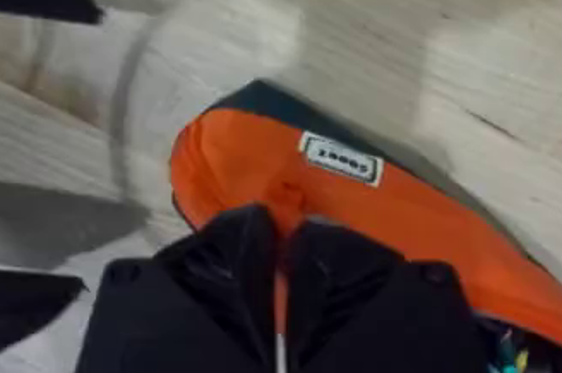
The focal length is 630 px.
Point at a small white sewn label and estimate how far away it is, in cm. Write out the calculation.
Pixel: (329, 154)
Edge pixels: (301, 144), (381, 174)
Apparent span = √((381 - 301)² + (174 - 144)²) = 85 px
Real span ≈ 3.6 cm
Distance from the camera = focal length · real span / apparent span = 630 · 3.6 / 85 = 26.7 cm
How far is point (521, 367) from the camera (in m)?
0.295
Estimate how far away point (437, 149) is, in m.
0.308
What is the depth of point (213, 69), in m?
0.301
